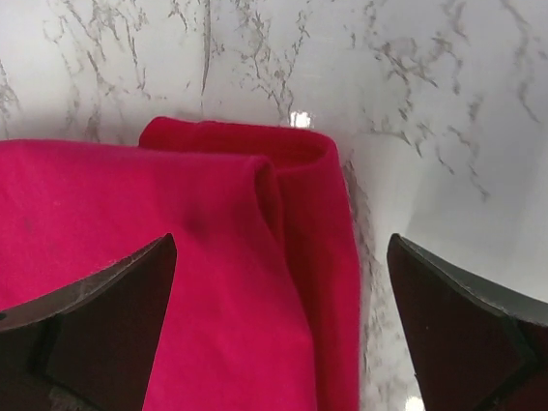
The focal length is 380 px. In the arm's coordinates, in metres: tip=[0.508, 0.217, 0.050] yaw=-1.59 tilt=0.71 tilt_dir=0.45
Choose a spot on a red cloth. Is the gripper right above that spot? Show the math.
Red cloth: pixel (258, 348)
Spot straight below the gripper: (283, 245)
Offset right in the image ≈ -0.013 m
Offset up in the image ≈ -0.053 m
Image right, in the arm's axes = (cos(yaw), sin(yaw)) = (cos(-1.59), sin(-1.59)) = (-0.019, -1.000)
Image up, in the arm's axes = (-sin(yaw), cos(yaw)) = (1.000, -0.019)
Move = offset right × image right + offset up × image up = -0.013 × (-0.019, -1.000) + (-0.053) × (1.000, -0.019) = (-0.053, 0.014) m
Goal = tip + move = (0.508, 0.217) + (-0.053, 0.014) = (0.455, 0.231) m
Length of the move = √((-0.053)² + 0.014²) = 0.055 m
Lined up (within 0.02 m)? 0.055 ≥ 0.02, so no
